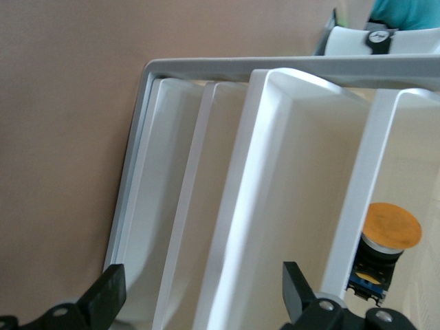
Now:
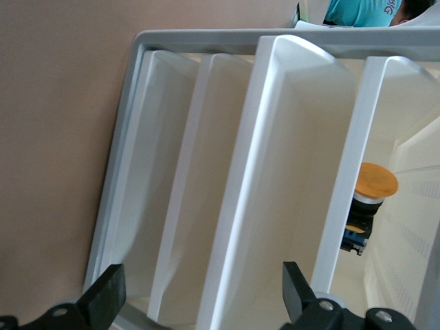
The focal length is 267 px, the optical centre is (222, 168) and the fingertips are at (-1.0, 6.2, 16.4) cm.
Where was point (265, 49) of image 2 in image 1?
[257, 84]
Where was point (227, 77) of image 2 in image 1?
[234, 103]
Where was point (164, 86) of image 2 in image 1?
[175, 112]
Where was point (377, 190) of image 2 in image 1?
[394, 240]
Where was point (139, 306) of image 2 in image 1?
out of view
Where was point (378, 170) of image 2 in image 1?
[399, 213]
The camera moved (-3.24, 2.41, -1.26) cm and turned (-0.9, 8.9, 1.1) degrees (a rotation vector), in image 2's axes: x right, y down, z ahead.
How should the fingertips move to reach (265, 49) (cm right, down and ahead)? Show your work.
In image 1: (257, 84)
Lens distortion: small
Corrected for the turn = (257, 84) rotated by (0.9, -8.9, -1.1) degrees = (214, 80)
Disparity in x = 214 - 265 = -51 px
Pixels from centre = 214 - 222 = -8 px
Depth = (focal length * move right - pixels from centre * move ahead) / disparity = (267 * (-3.24) - (-8) * (-1.26)) / (-51) = (-865.08 - 10.08) / (-51) = -875.16 / (-51) = 17.2 cm
Right of the camera = (x - centre x) * depth / focal length = (265 - 222) * 17.2 / 267 = 2.8 cm
Down from the camera = (y - centre y) * depth / focal length = (49 - 168) * 17.2 / 267 = -7.7 cm
Offset = (right, down, depth) - fingertips = (2.8, -7.7, 17.2) - (-1.0, 6.2, 16.4) = (3.8, -13.9, 0.8) cm
Is that point where the fingertips would close? no
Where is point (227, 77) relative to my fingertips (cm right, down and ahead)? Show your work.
In image 1: (234, 103)
Lens distortion: small
Corrected for the turn = (234, 103) rotated by (0.9, -8.9, -1.1) degrees = (191, 98)
Disparity in x = 191 - 227 = -36 px
Pixels from centre = 191 - 222 = -31 px
Depth = (focal length * move right - pixels from centre * move ahead) / disparity = (267 * (-3.24) - (-31) * (-1.26)) / (-36) = (-865.08 - 39.06) / (-36) = -904.14 / (-36) = 25.1 cm
Right of the camera = (x - centre x) * depth / focal length = (227 - 222) * 25.1 / 267 = 0.5 cm
Down from the camera = (y - centre y) * depth / focal length = (77 - 168) * 25.1 / 267 = -8.6 cm
Offset = (right, down, depth) - fingertips = (0.5, -8.6, 25.1) - (-1.0, 6.2, 16.4) = (1.5, -14.8, 8.7) cm
Is that point where the fingertips would close? no
